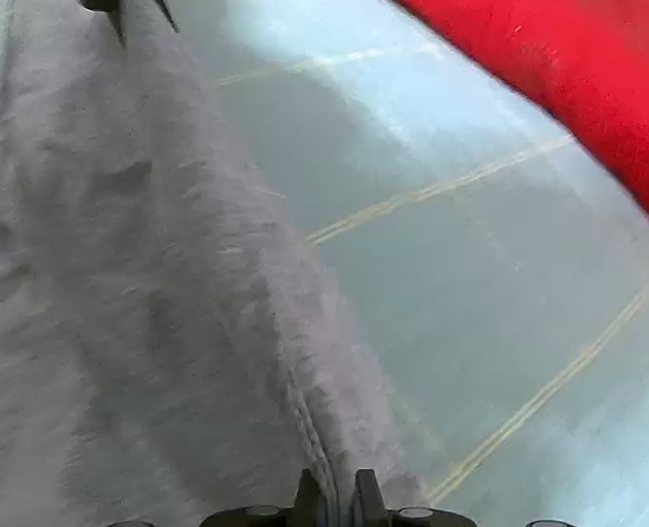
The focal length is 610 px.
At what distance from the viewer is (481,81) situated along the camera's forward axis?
1.849 feet

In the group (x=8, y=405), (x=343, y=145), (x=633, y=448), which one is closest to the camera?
(x=8, y=405)

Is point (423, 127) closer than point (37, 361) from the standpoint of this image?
No

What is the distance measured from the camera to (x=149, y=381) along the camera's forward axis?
0.263m

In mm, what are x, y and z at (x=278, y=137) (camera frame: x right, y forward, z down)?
(-32, 414, -87)

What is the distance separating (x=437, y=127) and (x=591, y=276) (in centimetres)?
17.1

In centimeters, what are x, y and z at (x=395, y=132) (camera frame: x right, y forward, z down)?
(5.4, 46.0, -10.1)

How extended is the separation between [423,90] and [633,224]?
22.3 cm

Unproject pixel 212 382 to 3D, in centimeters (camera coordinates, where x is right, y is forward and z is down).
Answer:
(-5.3, 27.9, 5.5)

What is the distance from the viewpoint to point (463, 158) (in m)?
0.468

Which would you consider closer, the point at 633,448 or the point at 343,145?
the point at 633,448

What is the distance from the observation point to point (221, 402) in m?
0.274

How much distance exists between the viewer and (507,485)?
0.301 metres

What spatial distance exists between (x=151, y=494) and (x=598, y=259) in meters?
0.375

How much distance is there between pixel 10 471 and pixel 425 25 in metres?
0.572

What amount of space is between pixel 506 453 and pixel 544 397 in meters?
0.052

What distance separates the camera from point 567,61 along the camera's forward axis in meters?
0.540

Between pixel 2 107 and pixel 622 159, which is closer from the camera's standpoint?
pixel 2 107

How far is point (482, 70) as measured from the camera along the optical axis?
58.2cm

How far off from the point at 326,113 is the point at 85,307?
0.250 meters

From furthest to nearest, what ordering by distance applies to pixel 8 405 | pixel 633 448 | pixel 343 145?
pixel 343 145 → pixel 633 448 → pixel 8 405

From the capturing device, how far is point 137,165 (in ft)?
1.169

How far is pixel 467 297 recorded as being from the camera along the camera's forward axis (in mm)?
375
